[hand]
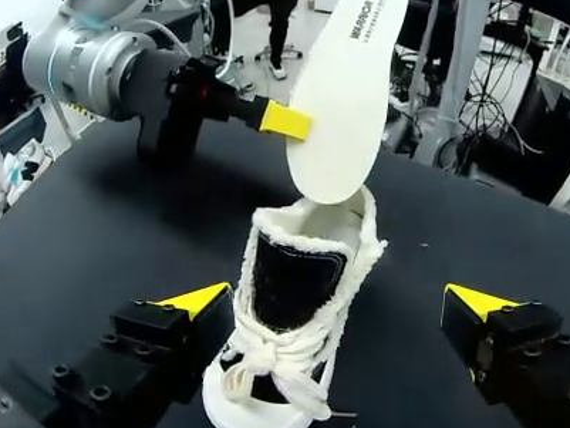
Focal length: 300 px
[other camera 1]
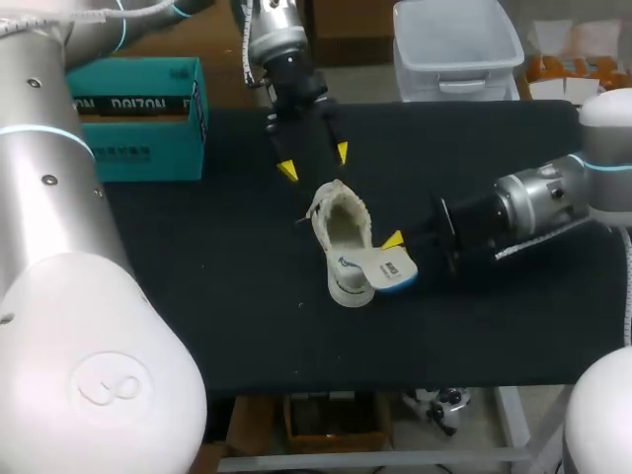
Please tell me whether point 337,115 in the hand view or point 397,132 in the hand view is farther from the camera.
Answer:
point 397,132 in the hand view
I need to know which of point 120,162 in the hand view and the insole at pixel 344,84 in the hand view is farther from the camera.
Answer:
point 120,162 in the hand view
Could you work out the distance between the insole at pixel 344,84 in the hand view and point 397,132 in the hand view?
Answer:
approx. 101.4 centimetres
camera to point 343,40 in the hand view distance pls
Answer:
approx. 22.6 centimetres
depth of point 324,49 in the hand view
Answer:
approx. 23.0 centimetres
